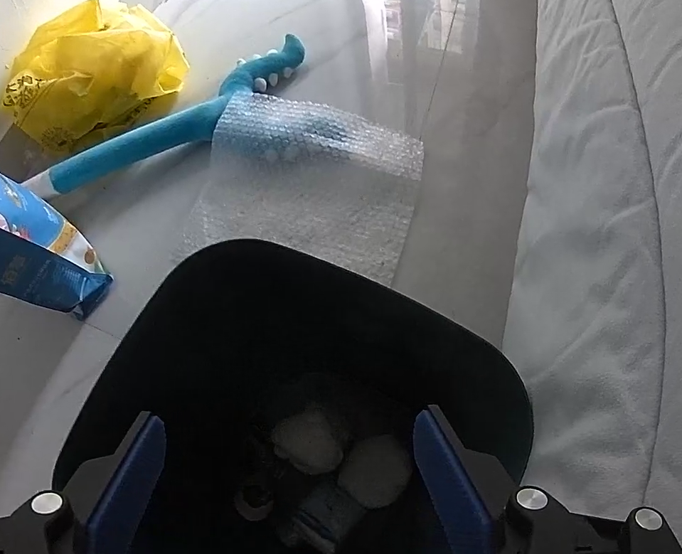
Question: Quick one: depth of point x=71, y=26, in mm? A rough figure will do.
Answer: 569 mm

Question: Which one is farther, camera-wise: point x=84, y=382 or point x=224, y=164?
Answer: point x=224, y=164

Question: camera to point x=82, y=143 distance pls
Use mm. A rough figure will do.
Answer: 643 mm

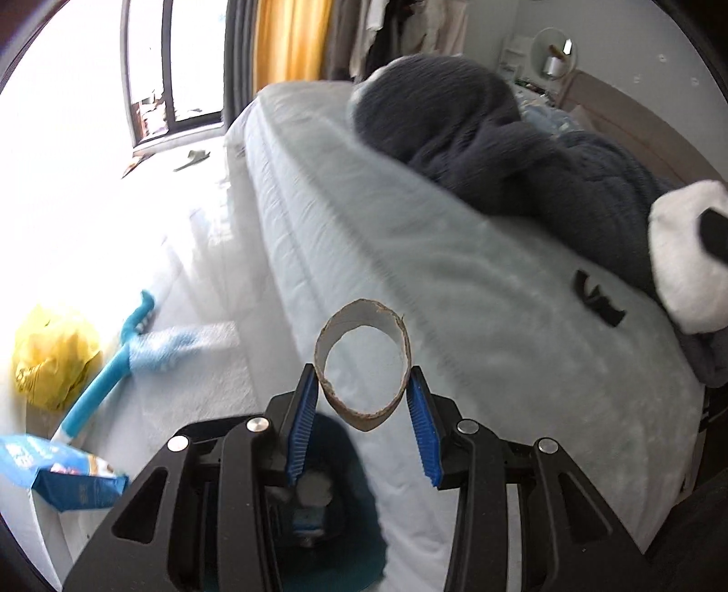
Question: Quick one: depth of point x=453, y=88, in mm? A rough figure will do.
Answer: 231 mm

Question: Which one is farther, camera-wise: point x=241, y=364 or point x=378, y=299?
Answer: point x=241, y=364

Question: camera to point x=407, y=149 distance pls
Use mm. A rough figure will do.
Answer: 295 mm

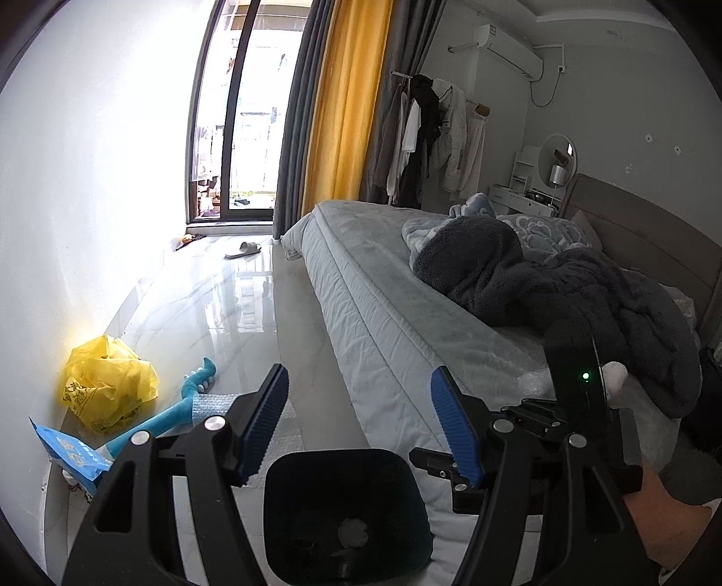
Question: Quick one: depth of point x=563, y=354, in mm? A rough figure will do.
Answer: 108 mm

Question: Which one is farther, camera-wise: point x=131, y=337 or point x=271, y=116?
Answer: point x=271, y=116

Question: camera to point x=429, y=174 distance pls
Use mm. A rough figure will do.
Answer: 2081 mm

